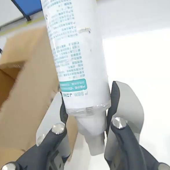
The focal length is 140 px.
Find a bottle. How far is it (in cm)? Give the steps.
Pixel: (74, 56)
Edges: (55, 67), (104, 56)
Size in the image = √((104 - 55)² + (67 - 56)²) = 50 px
Actual size ≈ 3.5 cm
Depth = focal length × actual size / size in the image = 140 × 3.5 / 50 = 9.8 cm
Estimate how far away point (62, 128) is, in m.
0.09
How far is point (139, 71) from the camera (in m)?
0.42
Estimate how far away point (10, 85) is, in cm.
53.8
